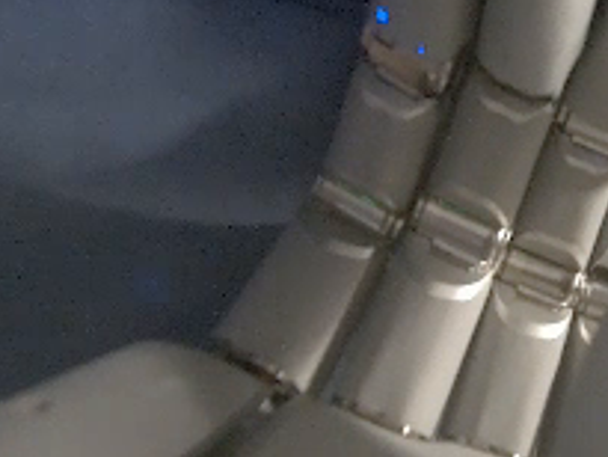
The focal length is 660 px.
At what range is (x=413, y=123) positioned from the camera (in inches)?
4.15

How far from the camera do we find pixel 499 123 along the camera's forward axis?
102 mm

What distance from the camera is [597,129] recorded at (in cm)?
10.1

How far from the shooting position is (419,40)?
0.102m

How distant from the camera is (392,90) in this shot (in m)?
0.106

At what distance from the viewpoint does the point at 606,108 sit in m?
0.100
